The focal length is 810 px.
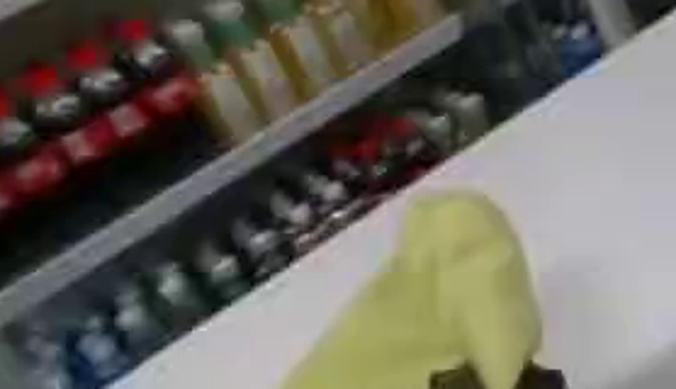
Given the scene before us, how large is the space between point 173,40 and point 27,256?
0.378 metres

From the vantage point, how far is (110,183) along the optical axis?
4.079ft

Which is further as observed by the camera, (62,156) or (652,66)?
(62,156)

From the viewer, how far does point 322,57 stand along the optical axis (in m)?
1.296

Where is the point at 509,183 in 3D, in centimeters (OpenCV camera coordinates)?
(11.4, -0.7, 51.9)

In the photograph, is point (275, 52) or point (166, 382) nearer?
point (166, 382)

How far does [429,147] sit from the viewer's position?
136.1 cm

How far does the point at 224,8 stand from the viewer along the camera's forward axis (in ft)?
4.134

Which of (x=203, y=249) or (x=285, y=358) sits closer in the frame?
(x=285, y=358)

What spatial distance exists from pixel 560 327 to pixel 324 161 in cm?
110.4

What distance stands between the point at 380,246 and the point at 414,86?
1.039m

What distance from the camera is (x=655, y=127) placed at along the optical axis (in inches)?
19.06

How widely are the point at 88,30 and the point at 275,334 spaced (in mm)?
1090

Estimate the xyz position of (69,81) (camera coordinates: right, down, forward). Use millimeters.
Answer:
(-381, -163, 1216)

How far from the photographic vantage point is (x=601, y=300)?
364 millimetres

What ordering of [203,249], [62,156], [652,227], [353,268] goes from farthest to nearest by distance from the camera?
[203,249] → [62,156] → [353,268] → [652,227]

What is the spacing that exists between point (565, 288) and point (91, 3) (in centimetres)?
125.5

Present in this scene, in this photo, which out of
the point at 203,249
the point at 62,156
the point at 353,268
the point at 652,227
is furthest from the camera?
the point at 203,249

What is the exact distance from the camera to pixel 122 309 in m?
1.336

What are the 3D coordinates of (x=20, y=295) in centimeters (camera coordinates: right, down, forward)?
(-43.7, 14.1, 119.3)

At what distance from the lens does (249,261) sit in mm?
1358

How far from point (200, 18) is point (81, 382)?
23.02 inches

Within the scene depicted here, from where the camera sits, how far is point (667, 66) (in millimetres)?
555
